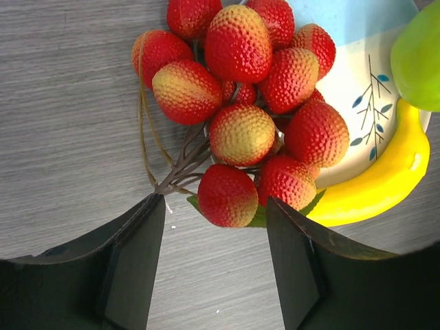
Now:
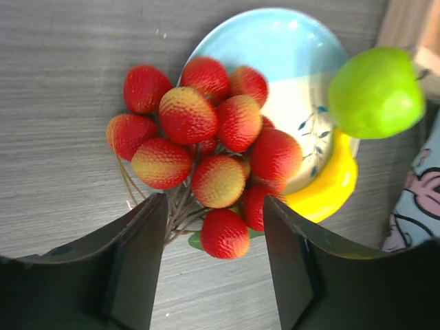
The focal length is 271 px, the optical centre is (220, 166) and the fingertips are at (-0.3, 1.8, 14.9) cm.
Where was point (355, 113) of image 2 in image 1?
[428, 80]
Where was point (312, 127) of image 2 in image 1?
[370, 102]
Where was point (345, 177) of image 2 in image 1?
[415, 158]
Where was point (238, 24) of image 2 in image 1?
out of view
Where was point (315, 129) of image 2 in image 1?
[374, 104]
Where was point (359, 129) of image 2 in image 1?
[435, 102]
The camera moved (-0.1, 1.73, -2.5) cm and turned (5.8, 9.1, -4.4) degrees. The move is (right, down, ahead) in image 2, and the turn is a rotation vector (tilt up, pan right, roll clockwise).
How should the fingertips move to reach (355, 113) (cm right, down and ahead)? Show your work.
In image 1: (428, 80)
Lens distortion: small
With the camera's turn undone = (428, 80) rotated by (-5.8, -9.1, 4.4) degrees = (367, 129)
Disparity in y = 129 − 113 = 16 px
Pixels from centre = 129 − 166 = -37 px
Depth = (focal length × move down − pixels from centre × move ahead) ÷ disparity = (271 × 1.73 − (-37) × (-2.5)) ÷ 16 = (468.83 − 92.5) ÷ 16 = 376.33 ÷ 16 = 23.5 cm
Right of the camera = (x − centre x) × depth ÷ focal length = (355 − 220) × 23.5 ÷ 271 = 11.7 cm
Down from the camera = (y − centre y) × depth ÷ focal length = (113 − 166) × 23.5 ÷ 271 = -4.6 cm
Offset = (right, down, depth) − fingertips = (11.7, -4.6, 23.5) − (-0.3, 1.8, 14.9) = (12.0, -6.4, 8.6) cm
Is that point where the fingertips would close? no
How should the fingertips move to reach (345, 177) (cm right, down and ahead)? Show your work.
In image 1: (415, 158)
Lens distortion: small
With the camera's turn undone = (415, 158) rotated by (-5.8, -9.1, 4.4) degrees = (356, 197)
Disparity in y = 197 − 177 = 20 px
Pixels from centre = 197 − 166 = 31 px
Depth = (focal length × move down − pixels from centre × move ahead) ÷ disparity = (271 × 1.73 − 31 × (-2.5)) ÷ 20 = (468.83 − (-77.5)) ÷ 20 = 546.33 ÷ 20 = 27.3 cm
Right of the camera = (x − centre x) × depth ÷ focal length = (345 − 220) × 27.3 ÷ 271 = 12.6 cm
Down from the camera = (y − centre y) × depth ÷ focal length = (177 − 166) × 27.3 ÷ 271 = 1.1 cm
Offset = (right, down, depth) − fingertips = (12.6, 1.1, 27.3) − (-0.3, 1.8, 14.9) = (12.9, -0.7, 12.4) cm
Is that point where the fingertips would close? no
